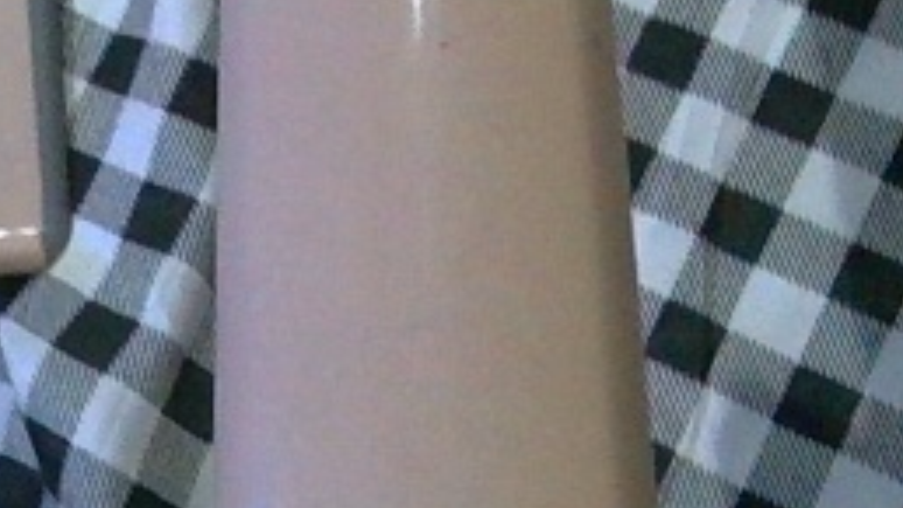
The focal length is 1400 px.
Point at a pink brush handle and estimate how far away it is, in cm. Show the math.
Pixel: (425, 271)
Edge pixels: (219, 241), (628, 227)
Apparent span = √((628 - 219)² + (241 - 227)²) = 409 px
Physical span ≈ 2.4 cm
Depth = focal length × physical span / apparent span = 1400 × 2.4 / 409 = 8.2 cm
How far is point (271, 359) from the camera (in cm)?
7.8
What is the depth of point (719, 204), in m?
0.211
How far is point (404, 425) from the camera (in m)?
0.073
